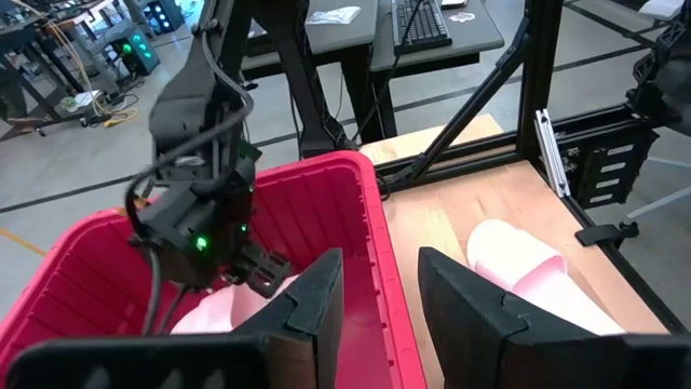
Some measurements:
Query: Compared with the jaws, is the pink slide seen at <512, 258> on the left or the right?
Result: Right.
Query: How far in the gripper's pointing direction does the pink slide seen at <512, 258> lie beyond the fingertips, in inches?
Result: 12.3 inches.
